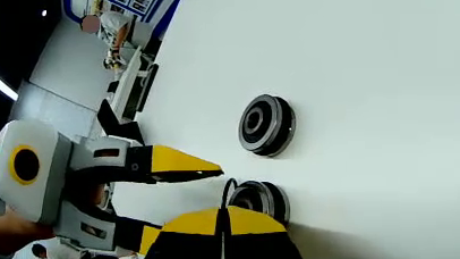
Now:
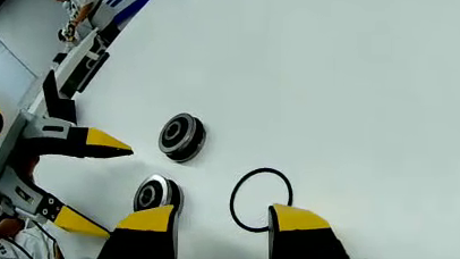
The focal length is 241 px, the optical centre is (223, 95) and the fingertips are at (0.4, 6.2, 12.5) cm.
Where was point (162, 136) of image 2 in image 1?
[242, 131]
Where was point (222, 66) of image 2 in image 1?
[285, 29]
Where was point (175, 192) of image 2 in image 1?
[276, 198]
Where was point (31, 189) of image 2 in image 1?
[104, 221]
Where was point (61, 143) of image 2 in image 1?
[121, 171]
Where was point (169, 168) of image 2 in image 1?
[261, 168]
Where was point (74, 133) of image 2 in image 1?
[134, 155]
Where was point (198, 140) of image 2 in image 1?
[288, 123]
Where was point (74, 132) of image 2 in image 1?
[134, 153]
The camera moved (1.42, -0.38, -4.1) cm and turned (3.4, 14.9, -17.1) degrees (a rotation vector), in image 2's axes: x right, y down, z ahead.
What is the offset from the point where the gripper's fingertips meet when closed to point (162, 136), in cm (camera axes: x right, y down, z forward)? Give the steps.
In image 1: (242, 131)
Lens distortion: small
With the camera's turn undone = (242, 131) rotated by (-3.4, -14.9, 17.1) degrees = (165, 141)
Disparity in y = 141 - 136 = 5 px, too small to triangulate
Depth by eye ≈ 21.2 cm
Right of the camera ≈ -5.5 cm
Down from the camera ≈ 3.8 cm
Offset = (right, down, depth) - fingertips = (-5.5, 3.8, 21.2) - (0.4, 6.2, 12.5) = (-5.9, -2.4, 8.7) cm
Would closing now pinch that exact spot? no
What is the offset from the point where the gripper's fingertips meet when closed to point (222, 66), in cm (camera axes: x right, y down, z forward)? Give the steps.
In image 1: (285, 29)
Lens distortion: too large to triangulate
Depth by eye ≈ 26.6 cm
Right of the camera = (x - centre x) · depth / focal length = (222 - 223) · 26.6 / 241 = -0.1 cm
Down from the camera = (y - centre y) · depth / focal length = (66 - 95) · 26.6 / 241 = -3.2 cm
Offset = (right, down, depth) - fingertips = (-0.1, -3.2, 26.6) - (0.4, 6.2, 12.5) = (-0.5, -9.4, 14.1) cm
Would closing now pinch that exact spot? no
